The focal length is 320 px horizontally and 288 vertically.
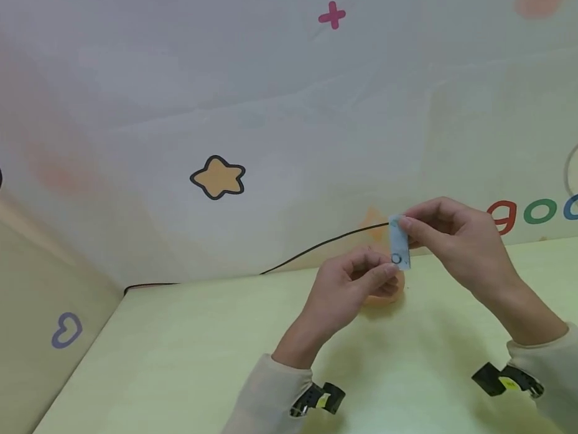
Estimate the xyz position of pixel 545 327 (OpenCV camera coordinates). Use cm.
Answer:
(21.7, 10.4, 25.0)

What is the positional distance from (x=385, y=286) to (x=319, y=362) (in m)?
0.181

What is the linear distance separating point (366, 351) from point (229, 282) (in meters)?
0.323

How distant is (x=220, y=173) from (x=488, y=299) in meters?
0.419

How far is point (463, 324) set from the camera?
17.46 inches

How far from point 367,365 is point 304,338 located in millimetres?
170

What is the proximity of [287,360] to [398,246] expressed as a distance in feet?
0.586

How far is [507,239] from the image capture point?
56.2 centimetres

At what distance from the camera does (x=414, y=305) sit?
50.5 centimetres

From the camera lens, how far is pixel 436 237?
0.307m

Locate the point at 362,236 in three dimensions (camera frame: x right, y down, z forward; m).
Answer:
(0.139, 0.041, 0.587)

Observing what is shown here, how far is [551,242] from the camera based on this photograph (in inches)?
21.85

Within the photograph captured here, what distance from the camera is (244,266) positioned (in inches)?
26.04

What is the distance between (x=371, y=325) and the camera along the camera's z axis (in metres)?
0.492

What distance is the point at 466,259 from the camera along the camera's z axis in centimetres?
28.5

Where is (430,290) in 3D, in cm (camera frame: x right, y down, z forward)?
(24.4, 14.1, 52.7)

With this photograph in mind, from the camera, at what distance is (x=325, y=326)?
32.6 centimetres
